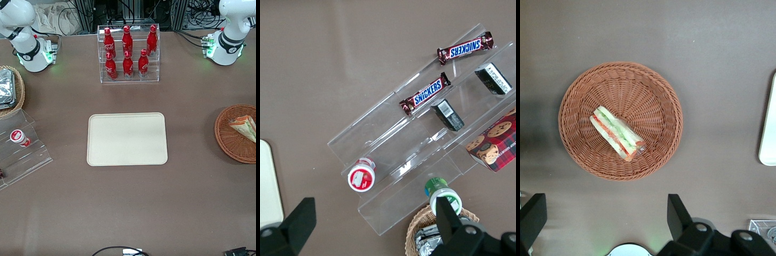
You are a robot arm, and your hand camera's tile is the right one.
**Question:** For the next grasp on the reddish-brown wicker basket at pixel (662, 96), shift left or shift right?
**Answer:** right

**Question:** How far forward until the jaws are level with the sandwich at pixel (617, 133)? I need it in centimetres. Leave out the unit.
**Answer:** 29.7

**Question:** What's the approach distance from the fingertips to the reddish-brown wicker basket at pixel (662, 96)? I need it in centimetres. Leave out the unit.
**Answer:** 33.9

